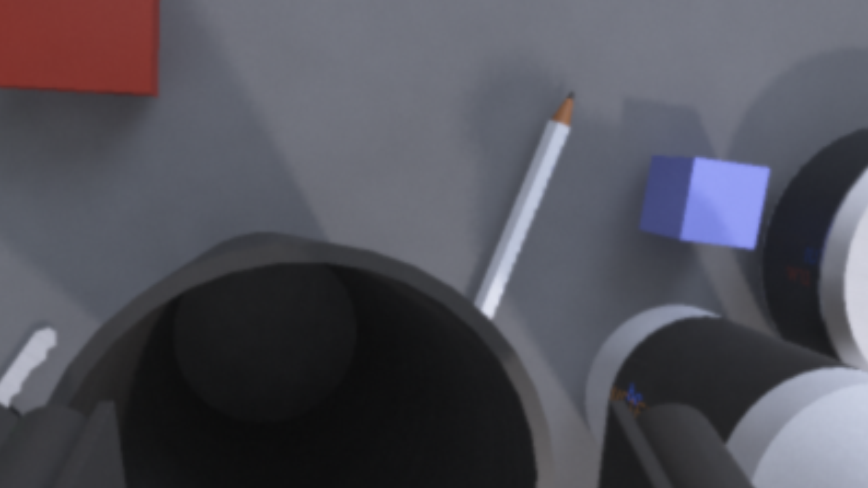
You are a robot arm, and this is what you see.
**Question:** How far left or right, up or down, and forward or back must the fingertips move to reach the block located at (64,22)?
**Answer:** 3 in to the left, 2 in up, 5 in forward

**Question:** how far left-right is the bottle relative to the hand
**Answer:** 4 in to the right

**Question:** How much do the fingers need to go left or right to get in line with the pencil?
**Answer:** 2 in to the right

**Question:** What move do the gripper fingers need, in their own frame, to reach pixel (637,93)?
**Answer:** 3 in to the right, 1 in up, 6 in forward

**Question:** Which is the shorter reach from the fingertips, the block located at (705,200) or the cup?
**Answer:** the cup

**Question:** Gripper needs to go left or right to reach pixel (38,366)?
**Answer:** left

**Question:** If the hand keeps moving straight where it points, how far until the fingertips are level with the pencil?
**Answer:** around 5 in

